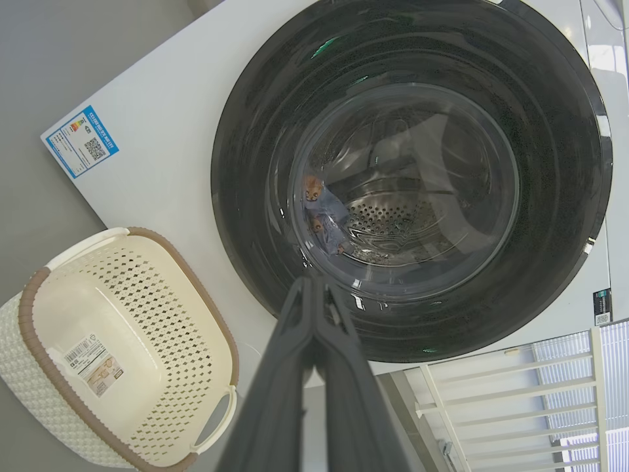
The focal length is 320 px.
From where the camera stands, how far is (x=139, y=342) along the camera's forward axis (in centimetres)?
51.2

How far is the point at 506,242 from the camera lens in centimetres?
39.0

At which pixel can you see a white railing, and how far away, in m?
(493,387), 1.316 m

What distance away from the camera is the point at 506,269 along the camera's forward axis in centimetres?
39.5

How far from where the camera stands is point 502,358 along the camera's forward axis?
4.092ft

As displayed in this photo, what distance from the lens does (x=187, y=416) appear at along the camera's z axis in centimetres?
44.9

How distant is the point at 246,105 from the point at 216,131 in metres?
0.069

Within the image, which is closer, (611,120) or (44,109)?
(611,120)

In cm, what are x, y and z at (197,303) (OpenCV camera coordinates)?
(-17.8, 10.2, 49.2)

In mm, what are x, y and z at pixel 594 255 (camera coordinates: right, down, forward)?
(354, 25, 388)

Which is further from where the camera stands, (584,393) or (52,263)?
(584,393)

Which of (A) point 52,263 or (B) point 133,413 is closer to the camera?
(A) point 52,263

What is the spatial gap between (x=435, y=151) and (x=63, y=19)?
703 millimetres

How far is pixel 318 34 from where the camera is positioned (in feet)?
0.987

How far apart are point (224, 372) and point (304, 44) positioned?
1.493 feet

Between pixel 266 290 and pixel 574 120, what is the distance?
1.302 feet

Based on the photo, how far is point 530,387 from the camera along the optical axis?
128.7cm

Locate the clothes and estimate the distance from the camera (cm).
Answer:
[323,213], 50.0 cm

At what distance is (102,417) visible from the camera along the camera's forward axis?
1.399 ft
